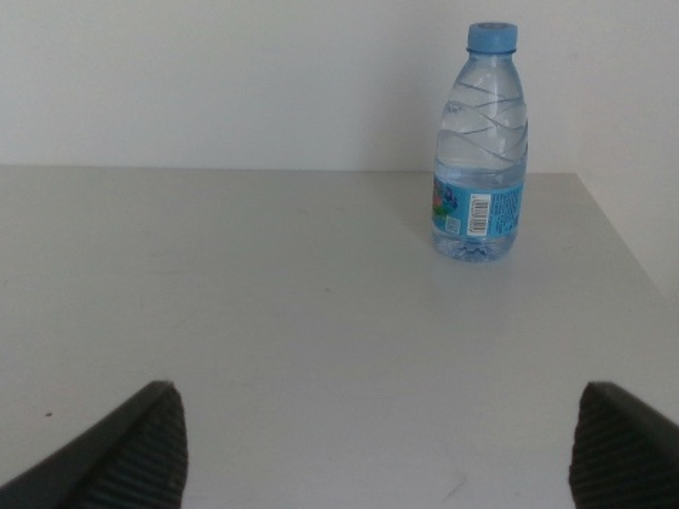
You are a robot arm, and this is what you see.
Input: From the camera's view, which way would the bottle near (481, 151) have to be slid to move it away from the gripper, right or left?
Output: right
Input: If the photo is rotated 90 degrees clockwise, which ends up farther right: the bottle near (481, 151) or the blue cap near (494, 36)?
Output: the blue cap
